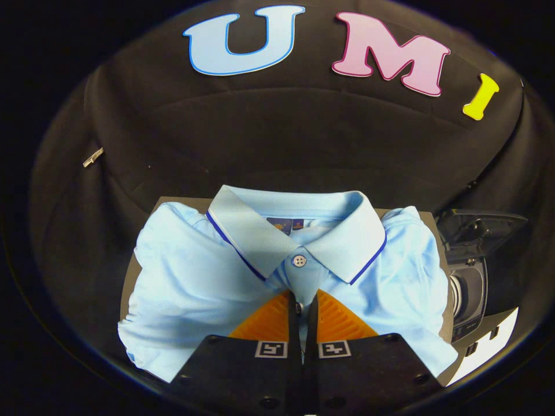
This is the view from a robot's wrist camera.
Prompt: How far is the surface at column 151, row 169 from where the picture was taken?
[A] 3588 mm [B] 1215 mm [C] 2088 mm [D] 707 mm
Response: [D]

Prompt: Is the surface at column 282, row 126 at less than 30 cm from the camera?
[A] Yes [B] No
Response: [B]

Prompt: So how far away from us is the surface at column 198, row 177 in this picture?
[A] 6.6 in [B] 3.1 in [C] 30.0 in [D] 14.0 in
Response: [C]

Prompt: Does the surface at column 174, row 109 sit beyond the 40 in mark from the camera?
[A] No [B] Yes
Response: [A]

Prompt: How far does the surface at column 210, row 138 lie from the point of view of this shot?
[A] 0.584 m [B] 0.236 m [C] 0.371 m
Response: [A]

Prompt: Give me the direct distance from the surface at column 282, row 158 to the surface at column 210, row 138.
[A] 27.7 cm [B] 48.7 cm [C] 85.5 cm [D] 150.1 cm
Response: [A]

